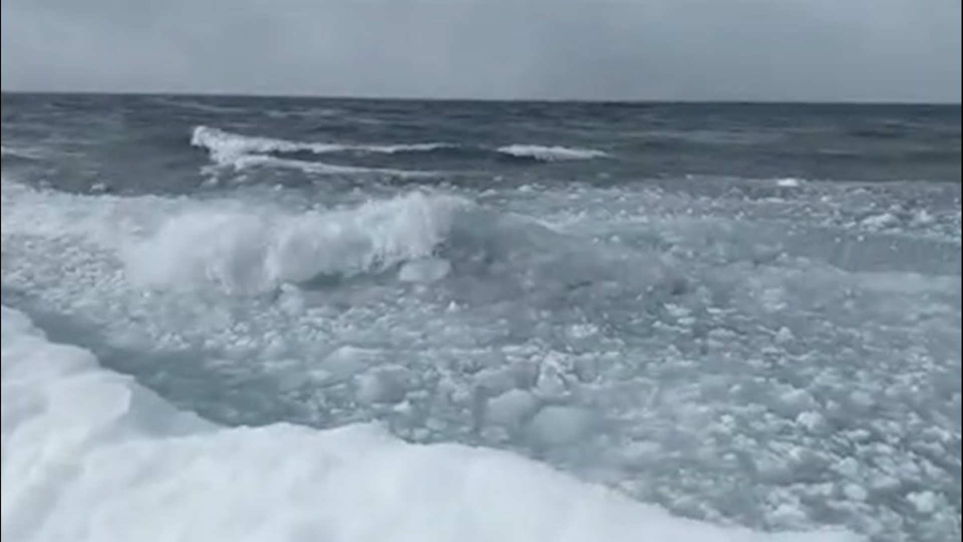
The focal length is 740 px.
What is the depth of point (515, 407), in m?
5.629
